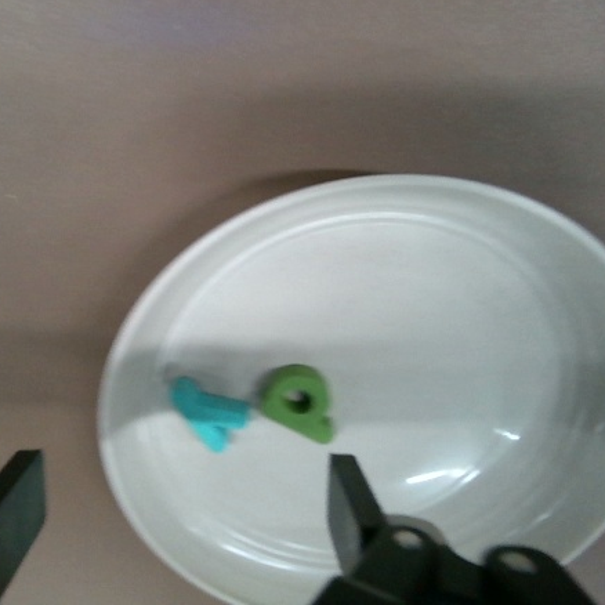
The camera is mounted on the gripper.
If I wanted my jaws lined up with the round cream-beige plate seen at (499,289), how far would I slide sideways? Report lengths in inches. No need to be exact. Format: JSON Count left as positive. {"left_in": -4}
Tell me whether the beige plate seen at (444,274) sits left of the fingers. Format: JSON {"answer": false}
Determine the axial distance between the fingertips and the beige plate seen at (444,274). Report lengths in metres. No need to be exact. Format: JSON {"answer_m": 0.03}
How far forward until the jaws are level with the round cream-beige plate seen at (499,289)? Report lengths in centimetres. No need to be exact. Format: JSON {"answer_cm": 3}
